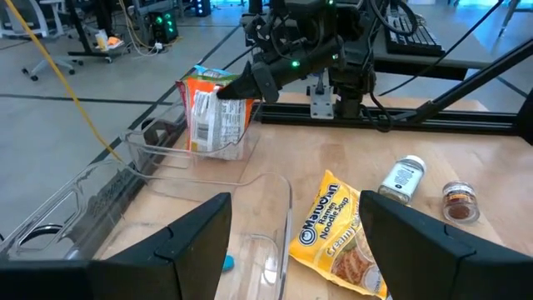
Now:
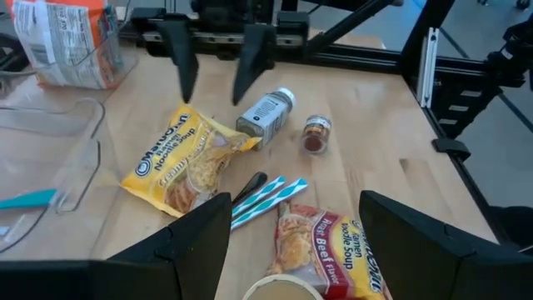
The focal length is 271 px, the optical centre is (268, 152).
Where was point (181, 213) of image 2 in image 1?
[350, 284]
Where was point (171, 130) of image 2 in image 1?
[325, 199]
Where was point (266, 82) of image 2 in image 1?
[382, 150]
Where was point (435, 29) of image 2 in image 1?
out of view
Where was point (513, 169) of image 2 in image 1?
out of view
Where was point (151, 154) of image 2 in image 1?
[312, 223]
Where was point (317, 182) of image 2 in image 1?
hidden
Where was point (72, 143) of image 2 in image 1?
hidden
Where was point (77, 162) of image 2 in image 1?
[235, 229]
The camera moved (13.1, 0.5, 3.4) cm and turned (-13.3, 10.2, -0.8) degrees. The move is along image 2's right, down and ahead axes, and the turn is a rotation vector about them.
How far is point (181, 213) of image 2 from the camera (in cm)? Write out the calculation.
In image 1: (350, 284)
Lens distortion: small
Without the rotation = (350, 284) rotated by (13.3, -10.2, 0.8) degrees = (294, 210)
Disparity in x = 294 - 181 = 113 px
Pixels from centre = 294 - 268 = 26 px
Depth = (focal length * move right - pixels from centre * move ahead) / disparity = (271 * 13.1 - 26 * 3.4) / 113 = (3550.1 - 88.4) / 113 = 3461.7 / 113 = 30.6 cm
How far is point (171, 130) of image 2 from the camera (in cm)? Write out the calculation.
In image 1: (325, 199)
Lens distortion: small
Without the rotation = (325, 199) rotated by (13.3, -10.2, 0.8) degrees = (275, 136)
Disparity in x = 275 - 171 = 104 px
Pixels from centre = 275 - 268 = 7 px
Depth = (focal length * move right - pixels from centre * move ahead) / disparity = (271 * 13.1 - 7 * 3.4) / 104 = (3550.1 - 23.8) / 104 = 3526.3 / 104 = 33.9 cm
